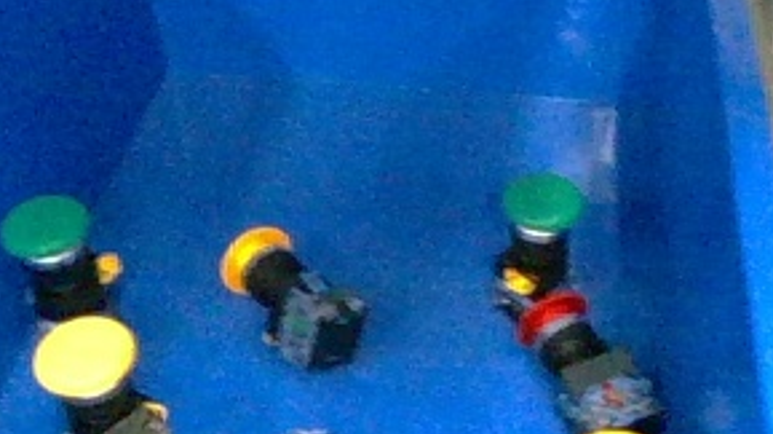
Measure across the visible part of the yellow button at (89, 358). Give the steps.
Actual size ~ 4.2 cm
Opposite edges: (33, 358), (135, 358)
Apparent size = 135 - 33 = 102 px
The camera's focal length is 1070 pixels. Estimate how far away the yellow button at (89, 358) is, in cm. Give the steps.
Depth = focal length * actual size / apparent size = 1070 * 4.2 / 102 = 44.1 cm
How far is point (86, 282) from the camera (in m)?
0.507
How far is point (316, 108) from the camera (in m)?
0.708
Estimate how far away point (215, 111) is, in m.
0.698
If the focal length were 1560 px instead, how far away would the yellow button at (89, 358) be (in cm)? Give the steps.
Depth = focal length * actual size / apparent size = 1560 * 4.2 / 102 = 64.2 cm
